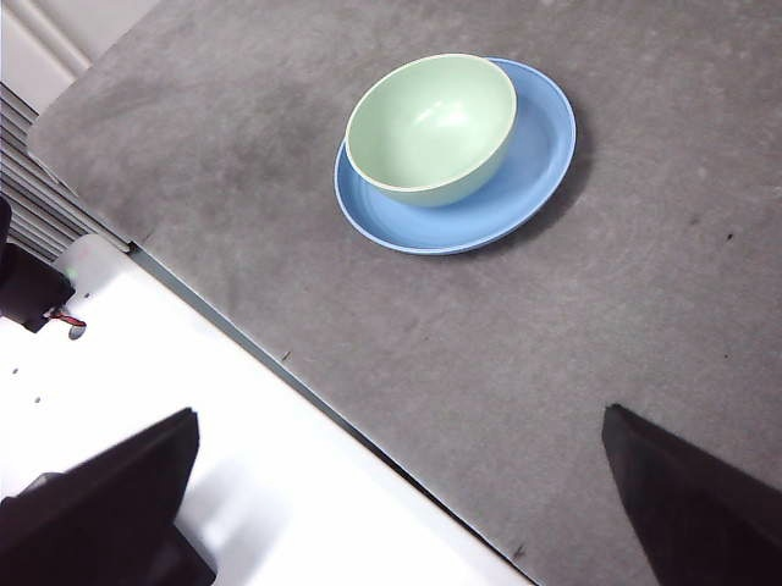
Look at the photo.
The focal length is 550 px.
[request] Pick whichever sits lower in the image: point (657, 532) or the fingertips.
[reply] point (657, 532)
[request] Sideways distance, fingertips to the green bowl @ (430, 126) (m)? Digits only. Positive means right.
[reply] +0.026
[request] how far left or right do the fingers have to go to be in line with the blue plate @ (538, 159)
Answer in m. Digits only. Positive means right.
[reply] +0.108
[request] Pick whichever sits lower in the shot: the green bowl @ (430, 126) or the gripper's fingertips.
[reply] the gripper's fingertips
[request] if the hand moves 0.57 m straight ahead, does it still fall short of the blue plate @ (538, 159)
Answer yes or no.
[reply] no
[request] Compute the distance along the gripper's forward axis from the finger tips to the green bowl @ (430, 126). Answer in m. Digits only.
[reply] 0.393
